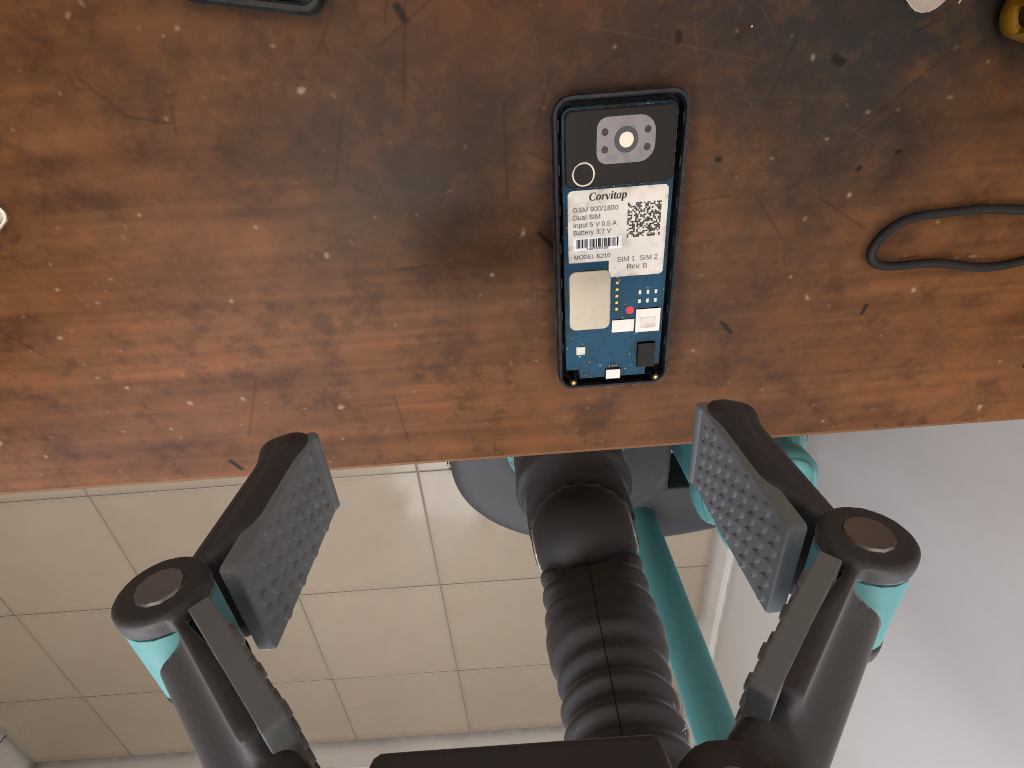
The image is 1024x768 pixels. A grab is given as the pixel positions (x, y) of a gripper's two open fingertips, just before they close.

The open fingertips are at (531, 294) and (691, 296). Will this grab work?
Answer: Yes

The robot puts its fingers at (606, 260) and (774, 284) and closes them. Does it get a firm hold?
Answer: No

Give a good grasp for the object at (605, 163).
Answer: [[526, 260], [699, 248]]

